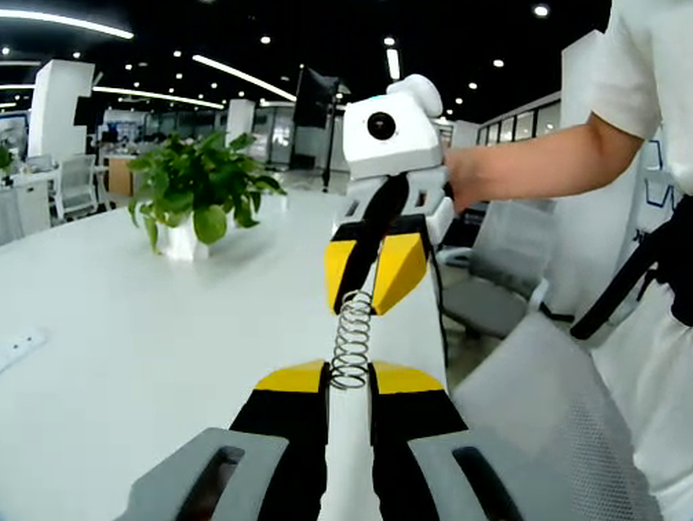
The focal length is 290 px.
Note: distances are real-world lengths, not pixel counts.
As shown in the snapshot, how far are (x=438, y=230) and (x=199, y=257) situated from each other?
1.993 ft

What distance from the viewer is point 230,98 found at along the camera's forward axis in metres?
5.292

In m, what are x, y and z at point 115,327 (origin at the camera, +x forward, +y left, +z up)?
(0.344, 0.361, -0.114)

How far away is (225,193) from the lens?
1.851 ft

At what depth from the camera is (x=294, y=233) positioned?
3.037 ft

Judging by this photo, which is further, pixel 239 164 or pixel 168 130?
pixel 168 130

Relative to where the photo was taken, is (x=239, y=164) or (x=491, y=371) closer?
(x=491, y=371)

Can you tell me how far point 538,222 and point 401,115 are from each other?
158.0cm

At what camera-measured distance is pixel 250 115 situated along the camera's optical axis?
5.347 meters

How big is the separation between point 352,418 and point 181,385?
0.687 ft

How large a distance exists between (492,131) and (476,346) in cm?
545.6

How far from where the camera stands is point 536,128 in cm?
344.0

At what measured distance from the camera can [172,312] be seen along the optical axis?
1.391 feet

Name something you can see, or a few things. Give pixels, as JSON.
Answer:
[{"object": "spring", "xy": [353, 335]}]

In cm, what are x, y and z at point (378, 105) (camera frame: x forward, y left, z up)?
(19.4, -2.4, 11.5)

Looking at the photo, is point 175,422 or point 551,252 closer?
point 175,422

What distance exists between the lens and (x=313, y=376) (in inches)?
3.80

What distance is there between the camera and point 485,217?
150.9 centimetres
